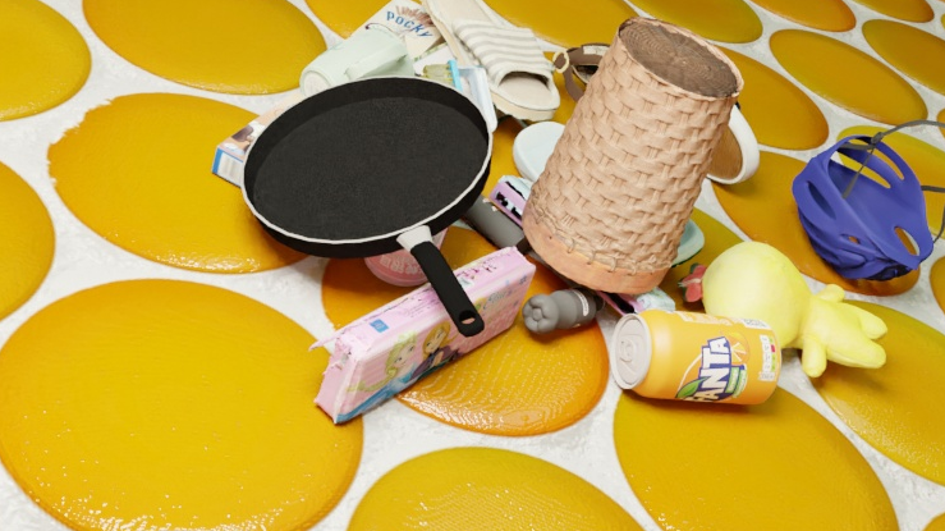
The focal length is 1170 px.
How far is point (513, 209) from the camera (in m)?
1.138
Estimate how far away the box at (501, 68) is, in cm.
138.0
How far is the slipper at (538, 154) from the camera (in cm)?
123.1
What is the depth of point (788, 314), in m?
1.128
